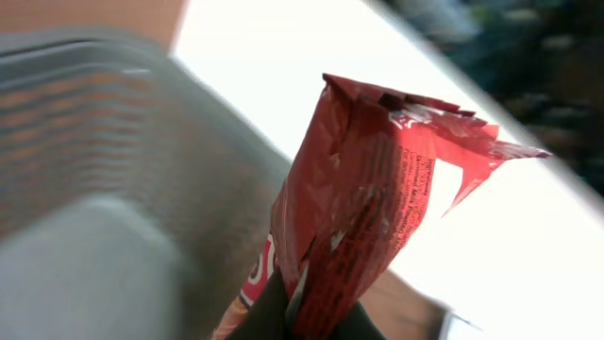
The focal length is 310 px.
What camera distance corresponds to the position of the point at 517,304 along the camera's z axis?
2.033 ft

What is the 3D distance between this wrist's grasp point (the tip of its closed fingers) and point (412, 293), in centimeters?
68.0

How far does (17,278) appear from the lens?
335 mm

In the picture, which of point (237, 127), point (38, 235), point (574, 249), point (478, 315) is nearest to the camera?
point (237, 127)

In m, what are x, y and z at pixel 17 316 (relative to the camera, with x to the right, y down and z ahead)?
(-0.302, 0.154, 0.321)

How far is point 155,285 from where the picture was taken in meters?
0.40

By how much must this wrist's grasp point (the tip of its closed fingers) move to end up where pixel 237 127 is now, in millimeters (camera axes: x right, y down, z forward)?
(-65, -76, 208)

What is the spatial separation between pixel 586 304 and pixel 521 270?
12.0cm

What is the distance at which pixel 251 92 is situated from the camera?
21.93 inches

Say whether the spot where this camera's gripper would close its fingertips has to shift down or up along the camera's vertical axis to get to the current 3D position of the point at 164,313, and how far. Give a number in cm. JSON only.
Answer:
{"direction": "down", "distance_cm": 14.9}

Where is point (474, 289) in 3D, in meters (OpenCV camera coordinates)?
(0.361, 0.252, 0.646)

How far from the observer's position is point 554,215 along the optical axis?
0.50 m

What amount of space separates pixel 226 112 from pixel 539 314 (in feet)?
2.36

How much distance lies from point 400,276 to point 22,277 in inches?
25.67

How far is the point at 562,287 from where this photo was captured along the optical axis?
56.0 cm

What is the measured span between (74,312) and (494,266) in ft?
2.25

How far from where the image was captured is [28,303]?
0.33 meters

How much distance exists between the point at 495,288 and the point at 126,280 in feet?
2.20

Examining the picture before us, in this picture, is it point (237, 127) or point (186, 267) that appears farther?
point (186, 267)

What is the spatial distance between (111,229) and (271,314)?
0.44 meters

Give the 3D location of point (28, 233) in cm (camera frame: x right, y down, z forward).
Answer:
(-32.5, 7.4, 35.8)

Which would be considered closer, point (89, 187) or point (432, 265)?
point (89, 187)

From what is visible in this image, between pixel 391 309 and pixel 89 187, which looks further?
pixel 391 309

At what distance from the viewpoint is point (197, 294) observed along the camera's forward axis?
1.349 feet

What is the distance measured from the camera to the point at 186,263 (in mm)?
426

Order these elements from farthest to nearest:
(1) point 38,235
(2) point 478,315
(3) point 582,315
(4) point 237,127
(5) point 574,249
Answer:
(2) point 478,315 → (3) point 582,315 → (5) point 574,249 → (1) point 38,235 → (4) point 237,127

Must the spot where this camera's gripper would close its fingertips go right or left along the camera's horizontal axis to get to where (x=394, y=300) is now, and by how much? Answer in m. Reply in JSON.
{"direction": "right", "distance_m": 0.192}
